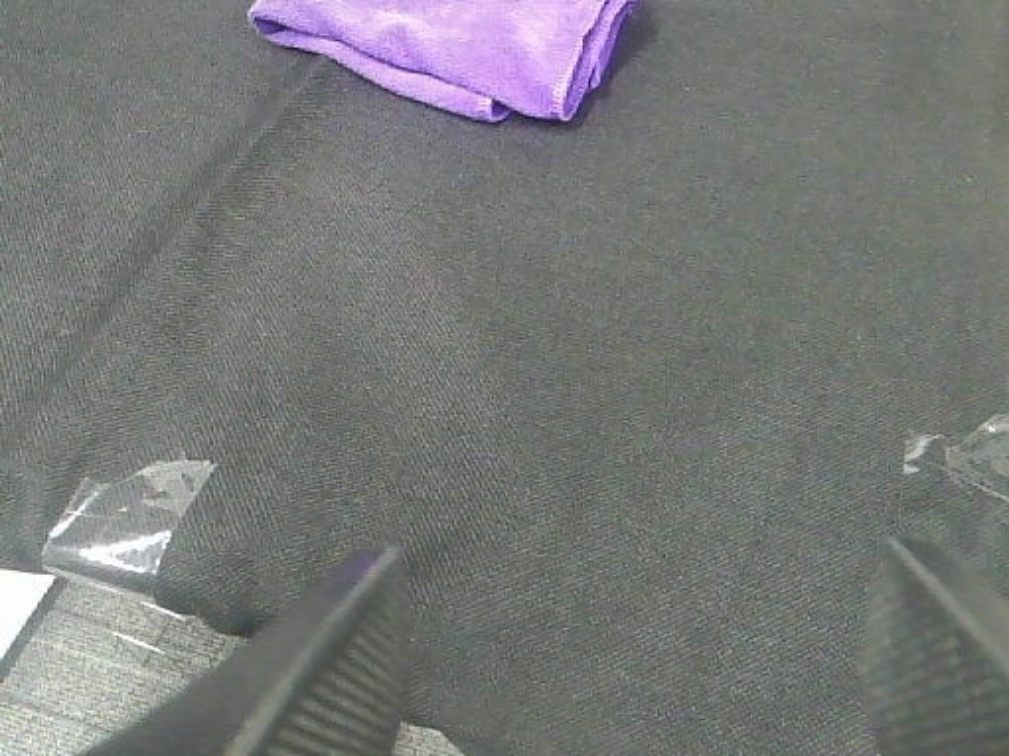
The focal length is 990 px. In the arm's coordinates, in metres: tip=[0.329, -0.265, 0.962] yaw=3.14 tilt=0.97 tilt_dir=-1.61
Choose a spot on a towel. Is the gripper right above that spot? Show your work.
Towel: pixel (459, 12)
Where the gripper would land: below the image
Offset right in the image ≈ -0.068 m
Offset up in the image ≈ 0.386 m
Image right, in the arm's axes = (cos(yaw), sin(yaw)) = (cos(3.14), sin(3.14)) = (-1.000, 0.002)
Image up, in the arm's axes = (-sin(yaw), cos(yaw)) = (-0.002, -1.000)
Move = offset right × image right + offset up × image up = -0.068 × (-1.000, 0.002) + 0.386 × (-0.002, -1.000) = (0.067, -0.386) m
New position = tip + move = (0.329, -0.265) + (0.067, -0.386) = (0.396, -0.651) m
Distance to move = √(0.067² + (-0.386)²) = 0.392 m
Lined up (within 0.02 m)? 0.392 ≥ 0.02, so no
